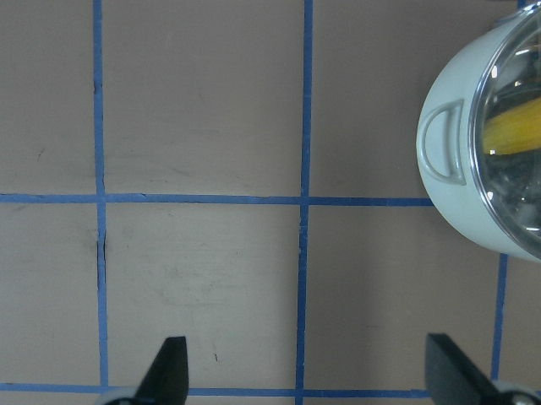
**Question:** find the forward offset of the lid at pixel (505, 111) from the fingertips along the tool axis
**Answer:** 9.2 in

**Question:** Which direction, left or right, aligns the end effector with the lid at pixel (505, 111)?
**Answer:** Right

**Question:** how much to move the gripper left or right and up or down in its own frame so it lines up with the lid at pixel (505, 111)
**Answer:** 8.5 in to the right / 4.9 in up

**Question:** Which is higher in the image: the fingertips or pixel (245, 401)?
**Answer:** The fingertips

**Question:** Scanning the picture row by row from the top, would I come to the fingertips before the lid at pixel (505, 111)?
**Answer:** No

